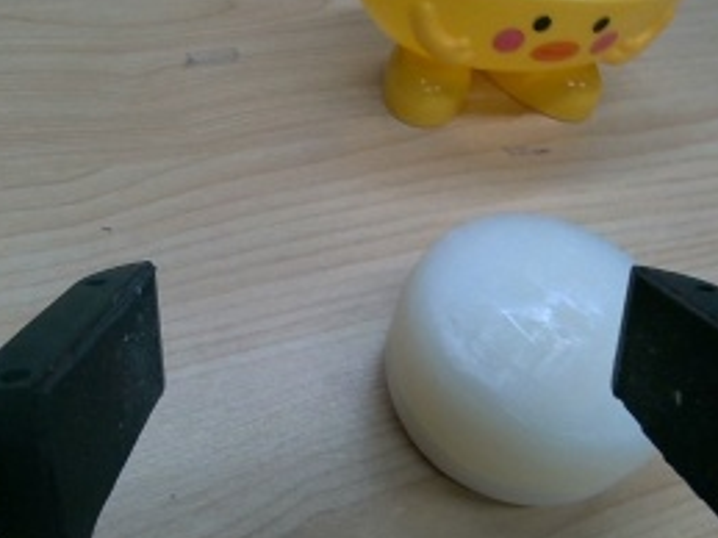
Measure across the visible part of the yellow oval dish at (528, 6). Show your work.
True span ≈ 9.5 cm
Edge pixels: (383, 29), (661, 29)
Apparent span = 661 - 383 = 278 px
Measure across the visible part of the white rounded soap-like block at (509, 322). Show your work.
True span ≈ 6.5 cm
Edge pixels: (497, 218), (530, 502)
Apparent span = √((530 - 497)² + (502 - 218)²) = 286 px
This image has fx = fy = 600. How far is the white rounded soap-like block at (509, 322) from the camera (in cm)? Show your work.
Distance = focal length · true span / apparent span = 600 · 6.5 / 286 = 13.6 cm
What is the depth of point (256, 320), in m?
0.164
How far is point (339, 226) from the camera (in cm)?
18.9
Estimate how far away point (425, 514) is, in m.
0.138
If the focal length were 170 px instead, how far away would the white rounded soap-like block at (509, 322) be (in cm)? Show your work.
Distance = focal length · true span / apparent span = 170 · 6.5 / 286 = 3.9 cm
